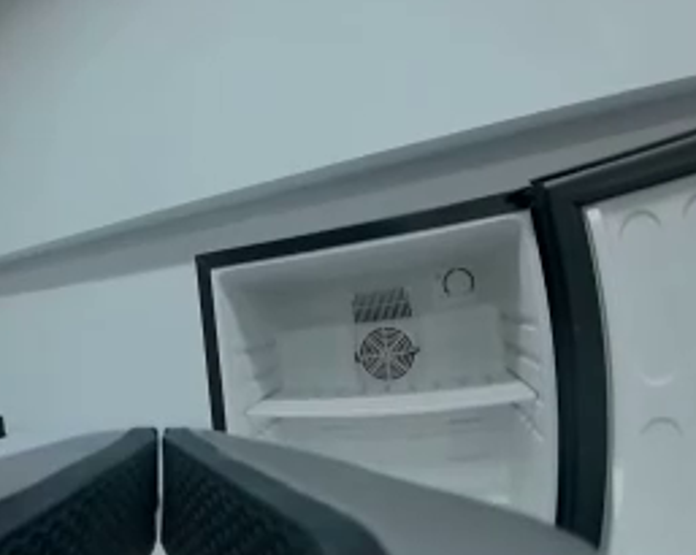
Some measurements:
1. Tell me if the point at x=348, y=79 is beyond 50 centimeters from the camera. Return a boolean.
true
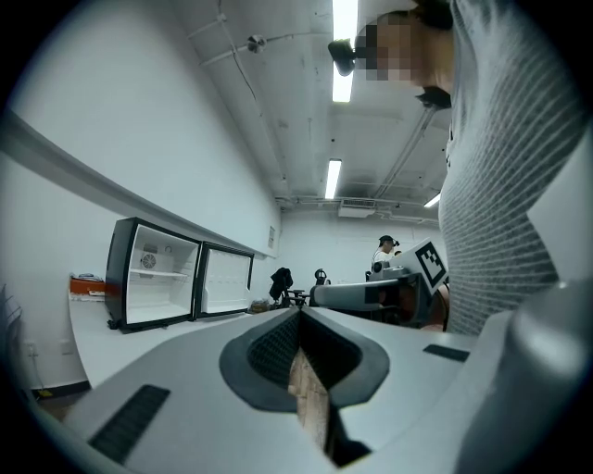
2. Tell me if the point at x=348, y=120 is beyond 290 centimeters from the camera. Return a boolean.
false
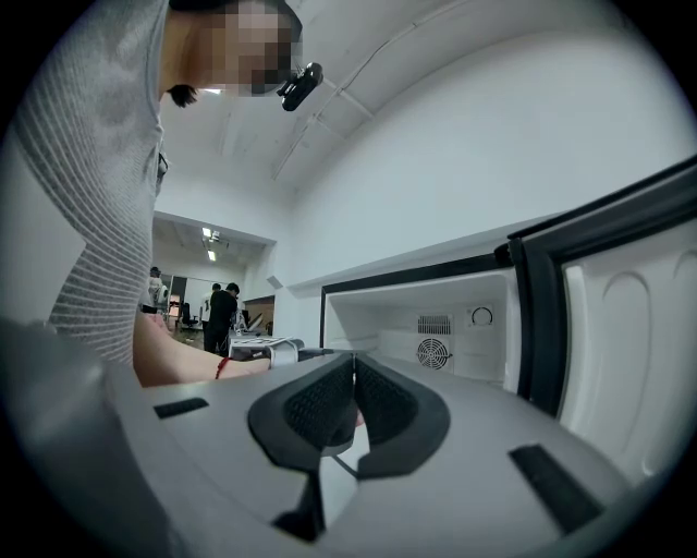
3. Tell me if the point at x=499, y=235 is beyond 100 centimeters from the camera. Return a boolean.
false
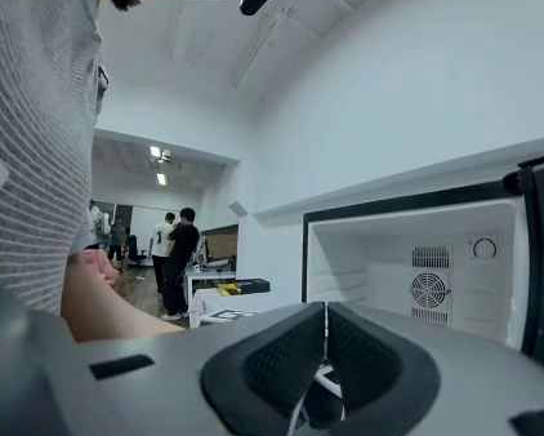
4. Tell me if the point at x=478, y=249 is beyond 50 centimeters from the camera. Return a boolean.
false
